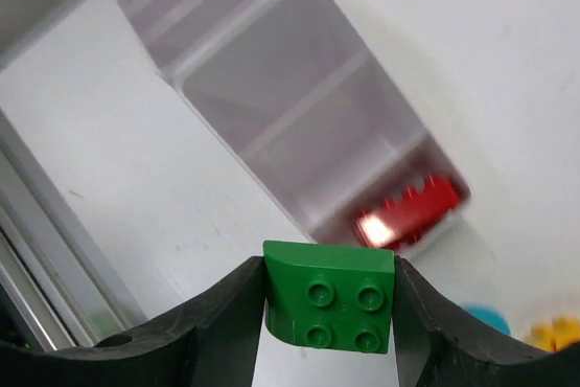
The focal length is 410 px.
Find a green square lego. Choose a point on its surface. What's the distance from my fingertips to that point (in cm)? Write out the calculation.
Where the fingertips would meet: pixel (327, 267), depth ~ 14.9 cm
Green square lego: pixel (330, 291), depth ~ 12.9 cm
Forward = object depth - fingertip depth = 12.9 - 14.9 = -2.0 cm
Right of the fingertips ~ 0.2 cm
Down from the fingertips ~ 0.5 cm
Straight-line distance = sqrt(forward**2 + right**2 + down**2) = sqrt((-2.0)**2 + 0.2**2 + 0.5**2) = 2.1 cm
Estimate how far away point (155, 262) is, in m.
0.339
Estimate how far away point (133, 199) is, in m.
0.351
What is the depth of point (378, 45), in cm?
35.0
